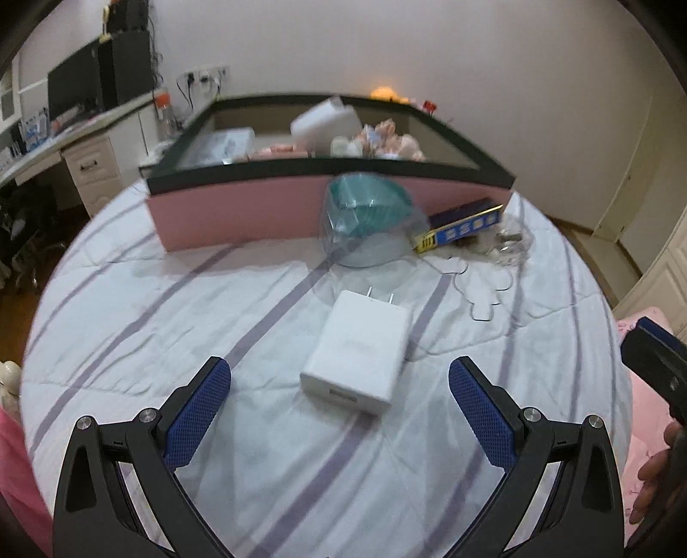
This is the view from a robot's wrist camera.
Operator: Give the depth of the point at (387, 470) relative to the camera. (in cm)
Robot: 9.0
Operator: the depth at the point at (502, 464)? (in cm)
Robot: 5.6
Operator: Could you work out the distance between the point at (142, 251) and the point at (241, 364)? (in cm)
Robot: 12.1
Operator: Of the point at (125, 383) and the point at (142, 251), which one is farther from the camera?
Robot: point at (142, 251)
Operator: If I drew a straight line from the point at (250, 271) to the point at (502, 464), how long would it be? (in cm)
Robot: 15.6
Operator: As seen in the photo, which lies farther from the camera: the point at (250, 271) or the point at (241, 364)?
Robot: point at (250, 271)
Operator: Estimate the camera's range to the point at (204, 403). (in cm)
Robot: 8.1
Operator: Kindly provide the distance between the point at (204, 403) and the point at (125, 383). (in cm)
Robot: 6.1
